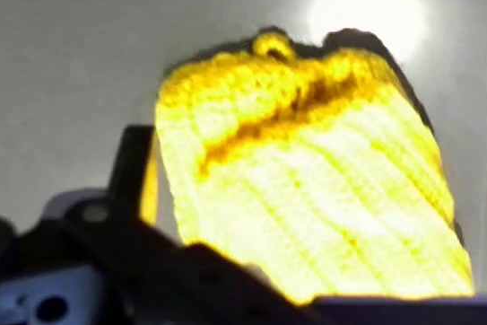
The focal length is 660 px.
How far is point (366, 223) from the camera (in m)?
0.363
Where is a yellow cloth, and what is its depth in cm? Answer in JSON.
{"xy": [299, 144], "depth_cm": 35.0}
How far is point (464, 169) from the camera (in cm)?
39.2
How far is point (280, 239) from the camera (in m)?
0.376
